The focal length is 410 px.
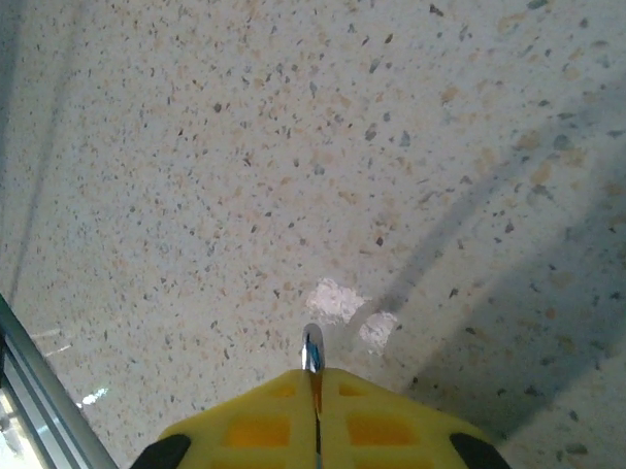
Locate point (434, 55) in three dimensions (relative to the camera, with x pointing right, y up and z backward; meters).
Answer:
(0.027, 0.041, -0.091)

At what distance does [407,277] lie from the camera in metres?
0.098

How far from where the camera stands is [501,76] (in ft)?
0.272

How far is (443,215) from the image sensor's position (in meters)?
0.092

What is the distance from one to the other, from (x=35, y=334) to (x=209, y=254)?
21.0 cm

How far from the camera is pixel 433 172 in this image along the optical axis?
0.306 feet

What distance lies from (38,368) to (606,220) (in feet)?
1.098

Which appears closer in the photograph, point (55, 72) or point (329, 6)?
point (329, 6)

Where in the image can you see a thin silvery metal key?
[311,350]

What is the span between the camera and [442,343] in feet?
0.308

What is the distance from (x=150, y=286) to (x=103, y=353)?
0.065 metres

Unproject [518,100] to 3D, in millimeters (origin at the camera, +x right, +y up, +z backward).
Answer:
(41, 27, -81)

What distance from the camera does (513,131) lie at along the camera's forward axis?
0.269ft

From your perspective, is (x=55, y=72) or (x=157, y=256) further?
(x=55, y=72)

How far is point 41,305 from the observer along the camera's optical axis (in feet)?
0.867

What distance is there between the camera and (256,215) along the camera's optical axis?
0.428ft

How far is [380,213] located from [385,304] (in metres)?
0.023

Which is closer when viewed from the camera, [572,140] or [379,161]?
[572,140]
